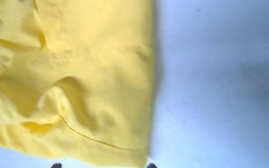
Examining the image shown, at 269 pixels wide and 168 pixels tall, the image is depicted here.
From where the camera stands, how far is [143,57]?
0.17 metres

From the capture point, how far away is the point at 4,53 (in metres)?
0.18

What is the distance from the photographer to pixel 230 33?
0.15 m

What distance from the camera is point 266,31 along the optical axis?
14.5 cm

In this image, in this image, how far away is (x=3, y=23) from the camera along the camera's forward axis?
17.4 cm

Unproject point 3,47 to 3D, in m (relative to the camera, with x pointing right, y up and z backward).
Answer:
(-0.152, 0.039, -0.180)

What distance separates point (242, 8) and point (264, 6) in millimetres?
13

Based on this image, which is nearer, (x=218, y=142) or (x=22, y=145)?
(x=218, y=142)

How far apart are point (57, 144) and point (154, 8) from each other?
0.17 m

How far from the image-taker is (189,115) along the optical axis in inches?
6.54

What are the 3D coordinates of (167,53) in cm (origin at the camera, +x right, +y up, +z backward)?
(3.0, 2.8, -17.7)

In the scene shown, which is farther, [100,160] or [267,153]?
[100,160]

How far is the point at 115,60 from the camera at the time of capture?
0.18 m

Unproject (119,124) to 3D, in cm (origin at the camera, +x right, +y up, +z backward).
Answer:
(-1.5, -3.4, -16.5)

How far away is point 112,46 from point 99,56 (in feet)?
0.06

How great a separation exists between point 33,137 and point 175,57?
17.4 centimetres

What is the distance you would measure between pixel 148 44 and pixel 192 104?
64mm

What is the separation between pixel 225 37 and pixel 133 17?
7.9 cm

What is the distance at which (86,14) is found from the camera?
7.11 inches

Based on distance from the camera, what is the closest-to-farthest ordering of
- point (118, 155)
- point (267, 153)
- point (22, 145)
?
1. point (267, 153)
2. point (118, 155)
3. point (22, 145)

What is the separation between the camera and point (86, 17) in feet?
0.59

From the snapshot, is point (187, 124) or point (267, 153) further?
point (187, 124)

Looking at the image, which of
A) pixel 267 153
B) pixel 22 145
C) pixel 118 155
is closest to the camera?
pixel 267 153
